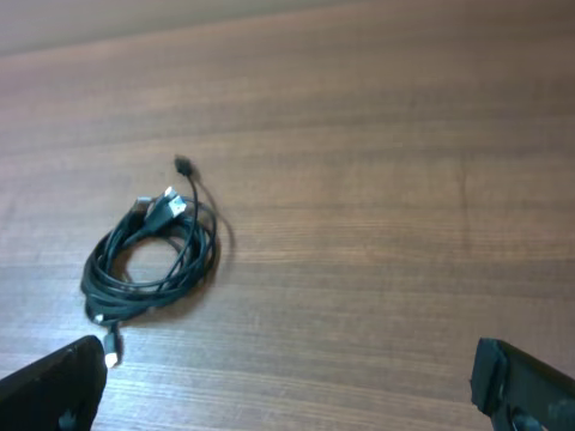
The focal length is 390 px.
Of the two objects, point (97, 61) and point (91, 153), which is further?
point (97, 61)

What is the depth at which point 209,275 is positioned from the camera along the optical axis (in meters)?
0.312

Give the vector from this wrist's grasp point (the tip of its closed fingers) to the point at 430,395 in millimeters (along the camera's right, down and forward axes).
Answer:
(84, 74, 136)

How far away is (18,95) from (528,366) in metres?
0.667

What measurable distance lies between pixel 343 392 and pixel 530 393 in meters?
0.184

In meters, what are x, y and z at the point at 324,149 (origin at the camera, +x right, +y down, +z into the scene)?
(0.034, -0.063, 0.365)

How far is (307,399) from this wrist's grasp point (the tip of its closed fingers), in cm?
17.0

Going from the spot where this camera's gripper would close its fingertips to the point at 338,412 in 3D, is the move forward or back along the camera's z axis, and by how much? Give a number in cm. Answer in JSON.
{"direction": "forward", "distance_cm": 14.1}

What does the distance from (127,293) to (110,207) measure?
121 millimetres

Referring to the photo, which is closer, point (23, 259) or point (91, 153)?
point (23, 259)

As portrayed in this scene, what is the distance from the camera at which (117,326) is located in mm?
303

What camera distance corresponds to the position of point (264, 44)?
0.492 m

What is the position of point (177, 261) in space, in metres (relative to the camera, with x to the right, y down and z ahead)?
(-0.087, 0.037, 0.310)

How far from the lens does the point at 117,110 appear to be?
47.5 cm

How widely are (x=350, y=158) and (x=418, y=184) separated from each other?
0.066 meters

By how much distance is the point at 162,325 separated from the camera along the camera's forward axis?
0.296 meters

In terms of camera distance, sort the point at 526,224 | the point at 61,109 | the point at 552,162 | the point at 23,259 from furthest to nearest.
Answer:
the point at 61,109
the point at 23,259
the point at 552,162
the point at 526,224

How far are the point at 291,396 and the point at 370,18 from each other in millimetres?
439

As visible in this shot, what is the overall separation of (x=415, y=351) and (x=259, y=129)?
10.14 inches

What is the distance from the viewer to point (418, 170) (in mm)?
328

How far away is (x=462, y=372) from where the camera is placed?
0.766 ft

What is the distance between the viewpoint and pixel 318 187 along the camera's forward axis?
341mm

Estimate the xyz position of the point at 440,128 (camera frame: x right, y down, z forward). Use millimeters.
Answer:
(139, -79, 350)

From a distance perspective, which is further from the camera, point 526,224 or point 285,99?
point 285,99

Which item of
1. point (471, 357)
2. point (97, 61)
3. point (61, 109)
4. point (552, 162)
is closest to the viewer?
point (471, 357)

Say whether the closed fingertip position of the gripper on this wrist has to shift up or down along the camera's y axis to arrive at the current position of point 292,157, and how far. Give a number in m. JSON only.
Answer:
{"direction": "up", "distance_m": 0.089}

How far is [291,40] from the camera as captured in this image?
19.08 inches
